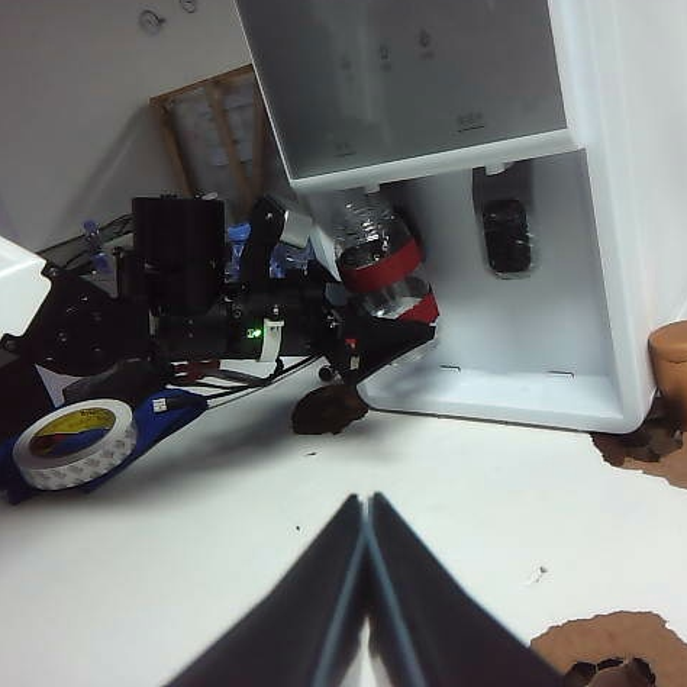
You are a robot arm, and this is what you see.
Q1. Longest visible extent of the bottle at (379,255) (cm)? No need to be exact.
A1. Approximately 11 cm.

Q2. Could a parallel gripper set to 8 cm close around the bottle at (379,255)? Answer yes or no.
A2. Yes.

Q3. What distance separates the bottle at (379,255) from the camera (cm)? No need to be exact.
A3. Approximately 49 cm.

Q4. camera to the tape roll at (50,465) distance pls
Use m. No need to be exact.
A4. Approximately 0.64 m.

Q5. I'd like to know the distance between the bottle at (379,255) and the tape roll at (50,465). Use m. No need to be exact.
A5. Approximately 0.39 m.

